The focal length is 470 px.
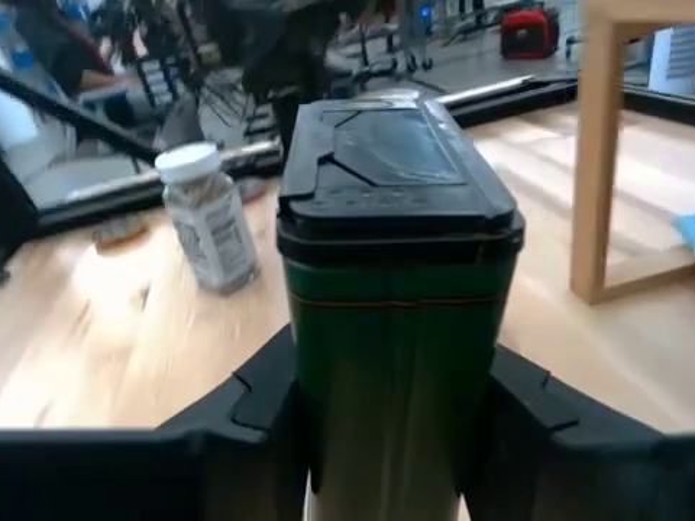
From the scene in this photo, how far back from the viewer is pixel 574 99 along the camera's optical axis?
0.614 m

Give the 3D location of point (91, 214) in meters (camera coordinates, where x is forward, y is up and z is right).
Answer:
(0.557, 0.055, -0.309)

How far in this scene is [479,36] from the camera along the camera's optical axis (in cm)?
512.9

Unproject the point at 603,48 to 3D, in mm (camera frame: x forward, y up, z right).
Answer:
(210, 93, 112)

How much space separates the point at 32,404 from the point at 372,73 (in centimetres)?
477.4

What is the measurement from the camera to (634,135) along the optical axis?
0.480 metres

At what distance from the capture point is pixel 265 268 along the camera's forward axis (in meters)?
0.385

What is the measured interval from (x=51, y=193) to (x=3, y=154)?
0.113 m

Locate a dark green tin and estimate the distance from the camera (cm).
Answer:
[396,275], 5.9 cm

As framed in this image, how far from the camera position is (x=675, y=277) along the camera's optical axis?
0.910ft

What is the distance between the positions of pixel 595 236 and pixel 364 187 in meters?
0.232

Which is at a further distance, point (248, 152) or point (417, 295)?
point (248, 152)

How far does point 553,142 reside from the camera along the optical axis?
1.658ft

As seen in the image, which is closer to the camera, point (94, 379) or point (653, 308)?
point (653, 308)

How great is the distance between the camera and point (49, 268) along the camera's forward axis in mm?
471

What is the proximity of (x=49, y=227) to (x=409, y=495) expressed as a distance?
60.8 centimetres

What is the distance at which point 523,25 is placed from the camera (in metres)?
4.016

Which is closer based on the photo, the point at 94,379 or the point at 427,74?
the point at 94,379
